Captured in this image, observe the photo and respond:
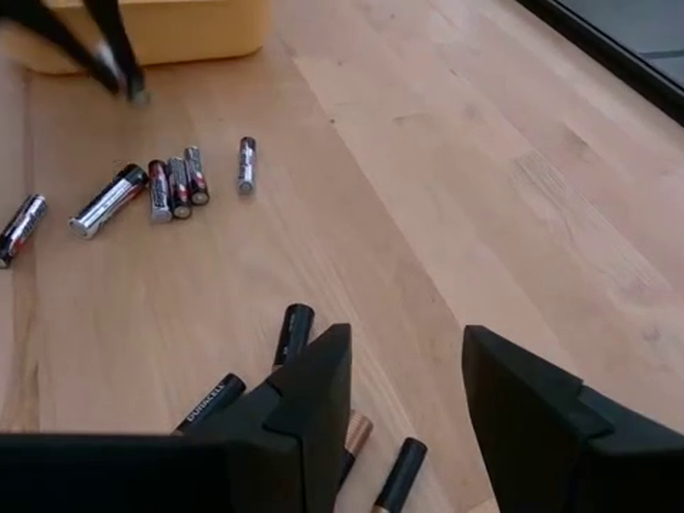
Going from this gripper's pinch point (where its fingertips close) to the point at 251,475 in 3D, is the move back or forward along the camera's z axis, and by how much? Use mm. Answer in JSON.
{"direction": "back", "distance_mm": 68}

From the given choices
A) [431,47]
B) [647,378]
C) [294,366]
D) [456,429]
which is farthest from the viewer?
[431,47]

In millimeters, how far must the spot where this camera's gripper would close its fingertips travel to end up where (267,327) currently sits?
124

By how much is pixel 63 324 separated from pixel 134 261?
0.141ft

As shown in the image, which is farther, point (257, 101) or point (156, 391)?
point (257, 101)

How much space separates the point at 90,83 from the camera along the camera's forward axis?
0.333m

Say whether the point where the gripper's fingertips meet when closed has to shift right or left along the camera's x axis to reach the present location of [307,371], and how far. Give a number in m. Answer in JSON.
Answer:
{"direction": "left", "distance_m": 0.022}

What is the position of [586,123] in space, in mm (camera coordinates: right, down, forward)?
(200, -109, 368)

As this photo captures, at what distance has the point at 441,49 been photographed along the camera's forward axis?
0.422 m

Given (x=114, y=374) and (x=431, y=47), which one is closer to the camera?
(x=114, y=374)

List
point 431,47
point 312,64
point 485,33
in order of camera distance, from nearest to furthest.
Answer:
point 312,64, point 431,47, point 485,33

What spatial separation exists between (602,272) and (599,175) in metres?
0.096

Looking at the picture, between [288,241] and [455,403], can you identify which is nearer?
[455,403]

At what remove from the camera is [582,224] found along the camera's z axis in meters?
0.288

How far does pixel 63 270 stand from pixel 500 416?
0.222 m

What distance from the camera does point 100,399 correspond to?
0.630ft

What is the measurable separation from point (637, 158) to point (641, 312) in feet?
0.510

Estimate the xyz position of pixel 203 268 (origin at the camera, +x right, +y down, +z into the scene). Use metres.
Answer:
(-0.070, 0.006, 0.239)

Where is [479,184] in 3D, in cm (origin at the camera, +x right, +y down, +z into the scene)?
(9.1, -4.8, 30.3)

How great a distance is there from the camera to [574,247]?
274 mm

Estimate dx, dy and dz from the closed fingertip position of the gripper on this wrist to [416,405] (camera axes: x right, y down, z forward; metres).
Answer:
(0.017, 0.046, 0.093)

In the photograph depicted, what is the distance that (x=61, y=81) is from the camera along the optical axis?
0.331 metres

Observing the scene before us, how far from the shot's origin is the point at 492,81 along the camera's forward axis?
0.395 metres

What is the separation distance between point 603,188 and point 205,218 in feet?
0.868

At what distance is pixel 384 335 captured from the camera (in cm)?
22.3

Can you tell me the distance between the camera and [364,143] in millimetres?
320

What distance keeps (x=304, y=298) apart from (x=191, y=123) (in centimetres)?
15.9
